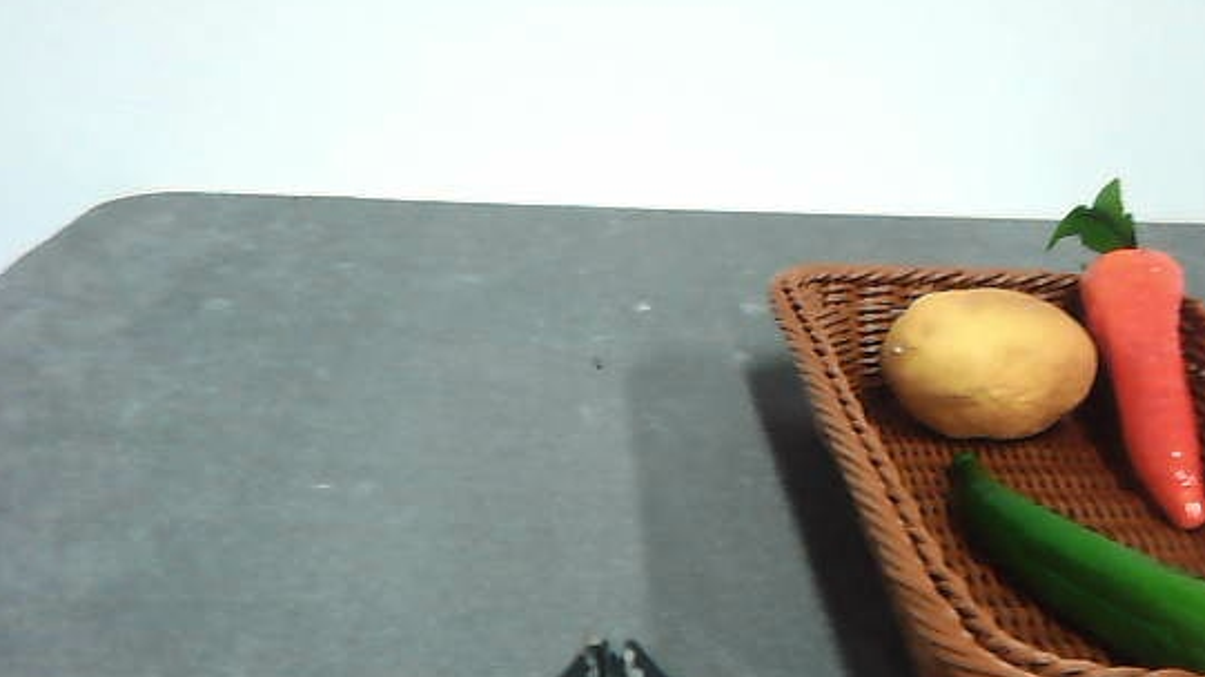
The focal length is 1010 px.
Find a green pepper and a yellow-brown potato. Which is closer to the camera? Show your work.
Green pepper: pixel (1110, 582), depth: about 30.6 cm
Yellow-brown potato: pixel (992, 361), depth: about 38.7 cm
Compare the depths: 30.6 < 38.7
Closer to the camera: green pepper
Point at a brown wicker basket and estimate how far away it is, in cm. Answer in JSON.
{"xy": [932, 606], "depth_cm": 25.7}
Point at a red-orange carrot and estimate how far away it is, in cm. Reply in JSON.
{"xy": [1148, 373], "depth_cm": 40.3}
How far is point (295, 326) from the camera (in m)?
0.52
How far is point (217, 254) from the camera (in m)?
0.62
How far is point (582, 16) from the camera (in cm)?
66.6
